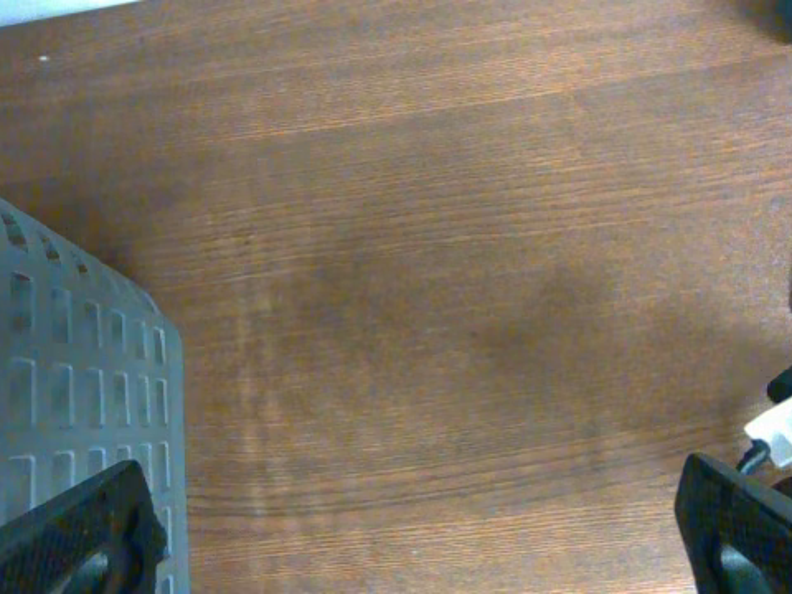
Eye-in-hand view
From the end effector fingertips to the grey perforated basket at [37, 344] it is 19.8 cm.
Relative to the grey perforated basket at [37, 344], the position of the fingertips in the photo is lower.
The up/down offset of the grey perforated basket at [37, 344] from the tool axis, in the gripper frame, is 4.0 cm down.
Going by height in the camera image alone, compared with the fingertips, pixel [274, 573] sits lower.
